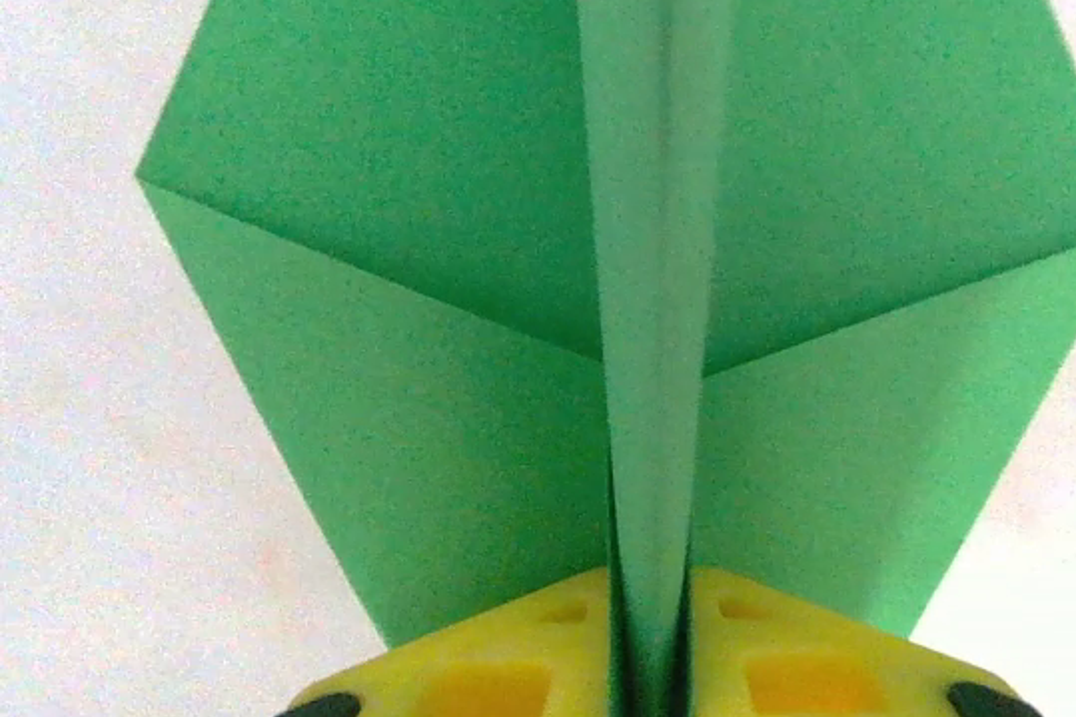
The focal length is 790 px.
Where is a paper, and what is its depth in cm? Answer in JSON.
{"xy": [543, 132], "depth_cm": 8.5}
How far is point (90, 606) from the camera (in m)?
0.113
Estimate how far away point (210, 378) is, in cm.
10.8
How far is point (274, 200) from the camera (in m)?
0.086
